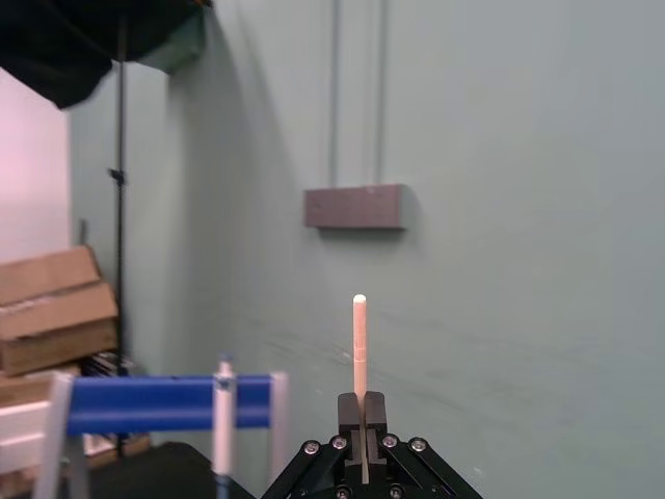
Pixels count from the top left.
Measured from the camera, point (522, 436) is 67.1 centimetres away.
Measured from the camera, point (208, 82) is 129.2 centimetres away.
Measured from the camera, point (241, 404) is 55.2 centimetres away.
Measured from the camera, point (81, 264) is 166.0 centimetres away.
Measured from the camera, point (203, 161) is 132.3 centimetres away.
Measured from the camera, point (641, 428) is 56.2 centimetres away.
